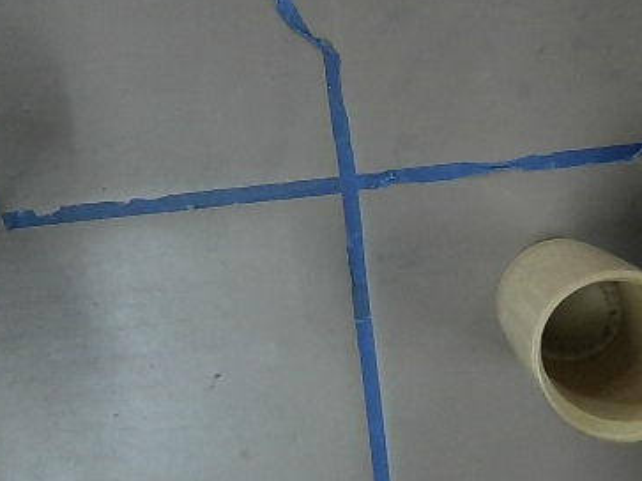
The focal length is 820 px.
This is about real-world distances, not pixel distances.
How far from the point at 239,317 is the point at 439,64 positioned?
19.6 centimetres

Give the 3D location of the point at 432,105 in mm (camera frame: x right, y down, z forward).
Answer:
(67, -81, 485)

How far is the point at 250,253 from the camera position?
0.507 metres

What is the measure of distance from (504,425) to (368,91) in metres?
0.224

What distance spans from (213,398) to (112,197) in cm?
13.8

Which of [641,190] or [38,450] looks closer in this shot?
[641,190]

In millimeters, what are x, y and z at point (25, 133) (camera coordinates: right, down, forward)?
(-176, -65, 510)

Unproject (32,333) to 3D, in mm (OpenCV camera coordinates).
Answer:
(-175, 56, 525)

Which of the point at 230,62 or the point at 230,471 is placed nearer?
the point at 230,62

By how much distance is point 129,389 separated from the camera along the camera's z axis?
524 mm

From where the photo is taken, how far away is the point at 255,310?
511mm

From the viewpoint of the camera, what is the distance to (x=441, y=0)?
477 mm

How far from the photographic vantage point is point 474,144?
486 millimetres

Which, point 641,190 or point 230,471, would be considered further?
point 230,471

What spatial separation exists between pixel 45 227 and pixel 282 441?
0.195 m

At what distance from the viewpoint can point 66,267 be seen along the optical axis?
0.518 m

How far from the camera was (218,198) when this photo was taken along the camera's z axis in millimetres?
504

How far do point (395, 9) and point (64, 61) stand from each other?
0.199 meters

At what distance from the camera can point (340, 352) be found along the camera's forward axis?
20.06 inches

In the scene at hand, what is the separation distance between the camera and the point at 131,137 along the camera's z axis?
504mm

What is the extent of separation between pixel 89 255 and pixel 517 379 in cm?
27.3
